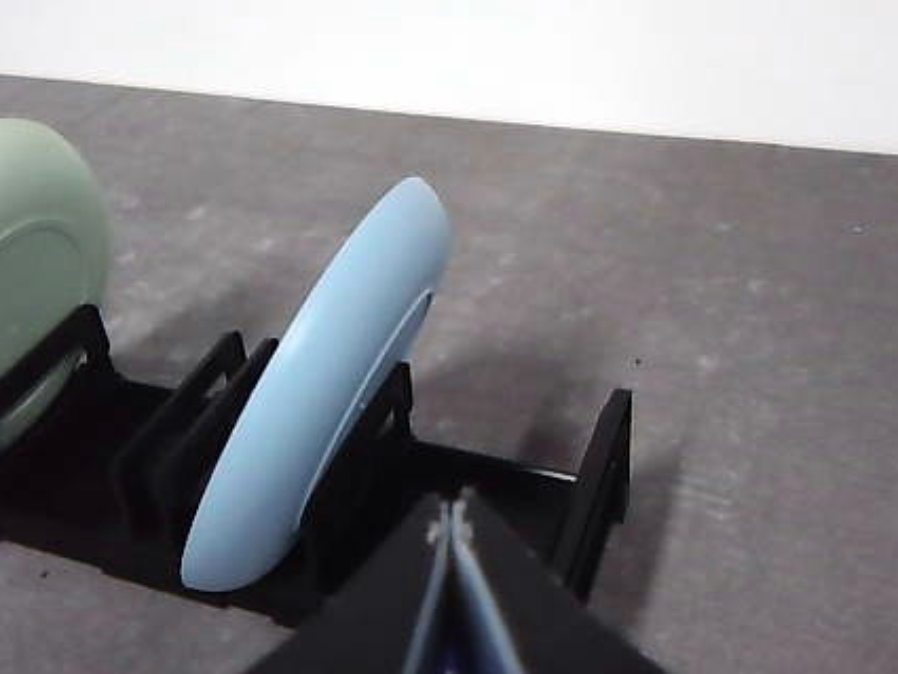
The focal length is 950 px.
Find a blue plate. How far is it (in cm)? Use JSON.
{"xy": [358, 322], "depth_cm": 33.5}
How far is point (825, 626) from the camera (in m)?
0.418
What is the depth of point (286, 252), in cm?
69.4
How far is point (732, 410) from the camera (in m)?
0.528
